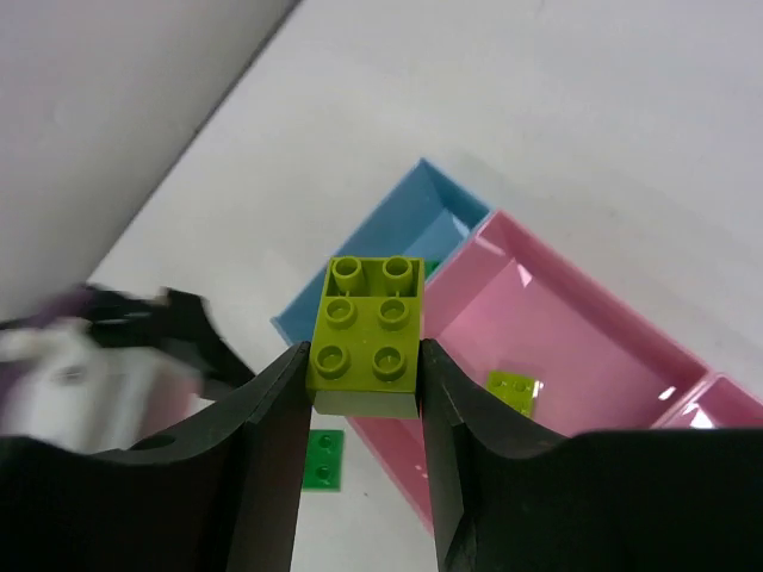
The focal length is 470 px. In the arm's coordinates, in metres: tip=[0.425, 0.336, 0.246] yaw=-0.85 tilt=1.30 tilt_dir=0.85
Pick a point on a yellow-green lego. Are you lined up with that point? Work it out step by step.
Yellow-green lego: pixel (364, 334)
Spot straight below the gripper: (367, 350)
Error right in the image: about 0.007 m
Error up in the image: about 0.000 m
Image right, in the arm's axes = (cos(yaw), sin(yaw)) = (cos(-0.85), sin(-0.85)) = (0.660, -0.751)
Image up, in the arm's axes = (-sin(yaw), cos(yaw)) = (0.751, 0.660)
Move = error right * image right + error up * image up = 0.007 * (0.660, -0.751) + 0.000 * (0.751, 0.660) = (0.005, -0.005) m
Target = tip + move = (0.425, 0.336) + (0.005, -0.005) = (0.430, 0.331) m
Length of the move = sqrt(0.005^2 + (-0.005)^2) = 0.007 m
Lined up (within 0.02 m)? 0.007 < 0.02, so yes
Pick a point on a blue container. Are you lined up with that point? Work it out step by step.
Blue container: pixel (394, 227)
Spot straight below the gripper: (367, 350)
Error right in the image: about -0.059 m, ignoring height (the point only appears right of the landing spot because of the viewpoint)
Error up in the image: about 0.145 m
Image right, in the arm's axes = (cos(yaw), sin(yaw)) = (cos(-0.85), sin(-0.85)) = (0.660, -0.751)
Image up, in the arm's axes = (-sin(yaw), cos(yaw)) = (0.751, 0.660)
Move = error right * image right + error up * image up = -0.059 * (0.660, -0.751) + 0.145 * (0.751, 0.660) = (0.070, 0.140) m
Target = tip + move = (0.425, 0.336) + (0.070, 0.140) = (0.495, 0.476) m
Length of the move = sqrt(0.070^2 + 0.140^2) = 0.157 m
Lined up (within 0.02 m)? 0.157 >= 0.02, so no
